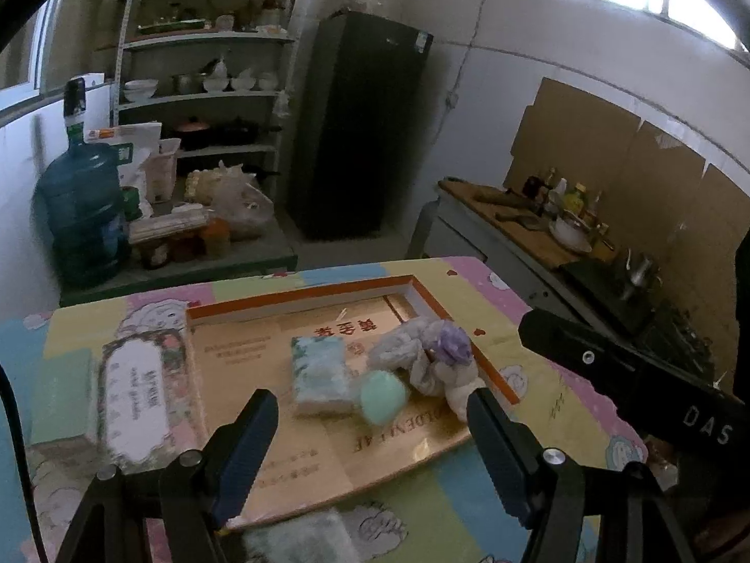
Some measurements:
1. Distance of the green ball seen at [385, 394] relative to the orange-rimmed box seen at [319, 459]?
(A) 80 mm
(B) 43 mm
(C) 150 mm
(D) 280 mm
A
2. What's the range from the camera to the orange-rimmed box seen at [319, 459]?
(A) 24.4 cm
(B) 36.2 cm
A
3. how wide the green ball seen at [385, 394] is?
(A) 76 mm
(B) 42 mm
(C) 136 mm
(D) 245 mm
B
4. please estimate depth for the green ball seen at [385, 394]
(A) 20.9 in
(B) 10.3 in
B
